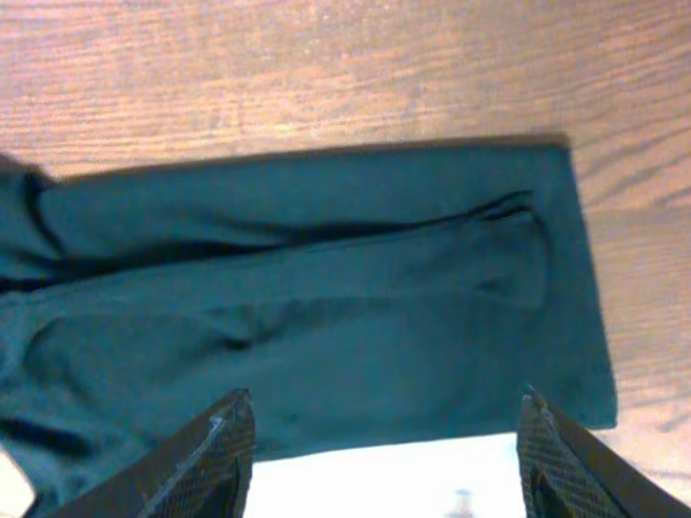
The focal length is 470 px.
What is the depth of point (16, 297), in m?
0.373
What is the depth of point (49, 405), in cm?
41.7
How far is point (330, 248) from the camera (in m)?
0.372
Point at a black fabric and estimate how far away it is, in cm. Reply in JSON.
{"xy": [360, 285], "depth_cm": 37.7}
